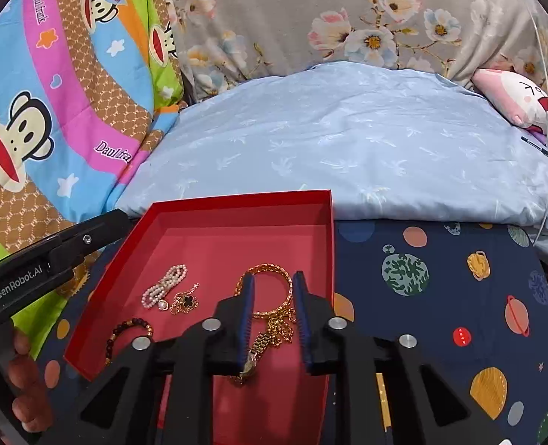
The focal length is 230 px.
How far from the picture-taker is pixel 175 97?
73.2 centimetres

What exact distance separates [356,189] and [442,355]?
7.79 inches

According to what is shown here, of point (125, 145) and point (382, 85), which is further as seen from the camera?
point (382, 85)

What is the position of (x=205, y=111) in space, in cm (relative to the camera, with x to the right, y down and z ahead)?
(-22.8, -37.3, 69.0)

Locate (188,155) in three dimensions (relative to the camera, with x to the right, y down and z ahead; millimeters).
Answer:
(-165, -130, 414)

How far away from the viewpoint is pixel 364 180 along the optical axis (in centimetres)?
26.3

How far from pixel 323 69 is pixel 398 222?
80.3 centimetres

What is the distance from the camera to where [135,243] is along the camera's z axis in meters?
0.259

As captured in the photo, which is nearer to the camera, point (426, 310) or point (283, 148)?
point (426, 310)

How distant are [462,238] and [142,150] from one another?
624 mm

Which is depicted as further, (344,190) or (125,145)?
(125,145)

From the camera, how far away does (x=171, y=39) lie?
623mm

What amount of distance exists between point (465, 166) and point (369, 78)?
0.608 metres

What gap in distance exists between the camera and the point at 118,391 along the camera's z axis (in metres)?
0.045

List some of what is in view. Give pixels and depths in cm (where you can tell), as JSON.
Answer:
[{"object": "gold watch", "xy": [251, 364]}, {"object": "pearl bracelet", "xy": [165, 286]}, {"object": "red tray", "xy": [234, 198], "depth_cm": 26.3}, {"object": "gold bangle", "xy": [264, 268]}, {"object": "black clover pendant", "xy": [185, 302], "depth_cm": 21.7}, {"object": "heaped gold chain", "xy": [280, 323]}]

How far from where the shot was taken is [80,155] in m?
0.371

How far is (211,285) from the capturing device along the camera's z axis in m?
0.234

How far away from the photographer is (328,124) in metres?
0.417
